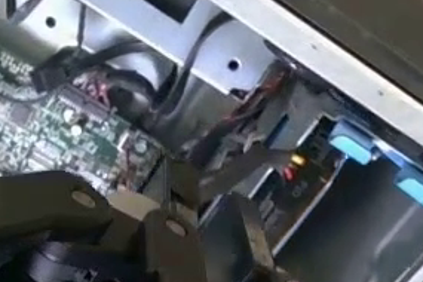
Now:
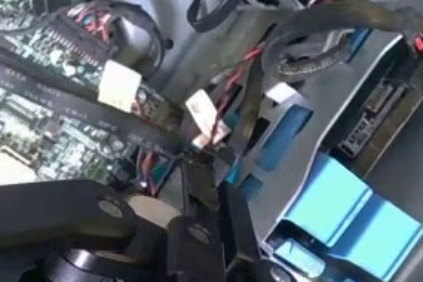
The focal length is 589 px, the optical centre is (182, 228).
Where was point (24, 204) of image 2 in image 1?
on the gripper
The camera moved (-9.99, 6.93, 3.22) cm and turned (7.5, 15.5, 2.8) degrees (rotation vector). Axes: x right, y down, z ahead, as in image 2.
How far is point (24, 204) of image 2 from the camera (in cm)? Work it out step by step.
Match in image 1: it moves with the camera, so can't triangulate
Estimated depth ≈ 9.9 cm
